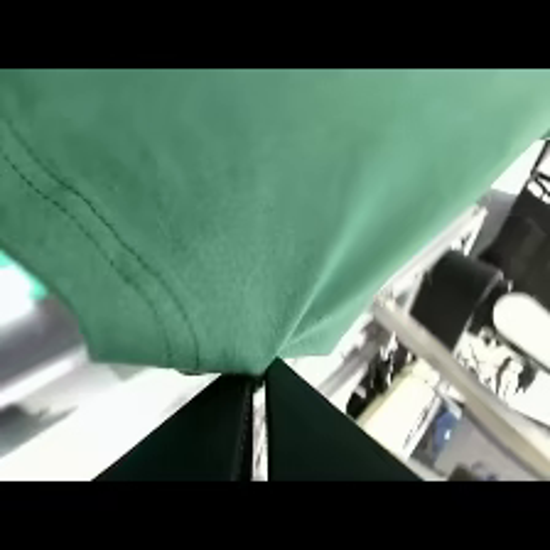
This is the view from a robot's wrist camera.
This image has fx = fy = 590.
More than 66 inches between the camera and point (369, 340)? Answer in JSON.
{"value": false}
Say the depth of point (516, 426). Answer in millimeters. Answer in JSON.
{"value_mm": 496}
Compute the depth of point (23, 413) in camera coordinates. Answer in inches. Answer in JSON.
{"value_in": 11.9}
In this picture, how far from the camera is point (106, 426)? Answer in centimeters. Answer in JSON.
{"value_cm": 37.1}
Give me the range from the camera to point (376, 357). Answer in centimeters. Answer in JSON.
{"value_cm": 76.0}
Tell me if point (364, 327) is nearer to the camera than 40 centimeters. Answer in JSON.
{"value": false}
